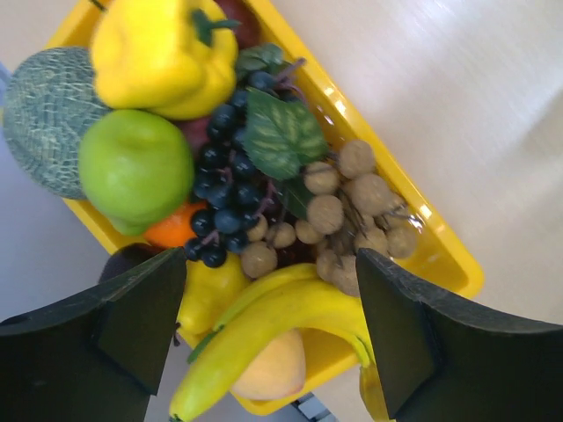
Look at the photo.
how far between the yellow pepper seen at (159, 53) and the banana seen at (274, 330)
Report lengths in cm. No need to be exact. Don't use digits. eighteen centimetres
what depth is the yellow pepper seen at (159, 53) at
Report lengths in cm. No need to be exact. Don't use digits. nineteen centimetres
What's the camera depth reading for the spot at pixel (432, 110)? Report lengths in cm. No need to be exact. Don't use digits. twenty-nine centimetres
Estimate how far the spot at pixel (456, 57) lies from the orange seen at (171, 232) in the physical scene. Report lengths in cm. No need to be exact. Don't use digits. twenty-seven centimetres
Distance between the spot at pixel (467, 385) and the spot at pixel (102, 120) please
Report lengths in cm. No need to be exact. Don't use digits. twenty-three centimetres
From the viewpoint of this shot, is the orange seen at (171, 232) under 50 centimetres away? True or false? true
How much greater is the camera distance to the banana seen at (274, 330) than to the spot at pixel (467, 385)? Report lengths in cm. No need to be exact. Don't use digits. sixteen centimetres
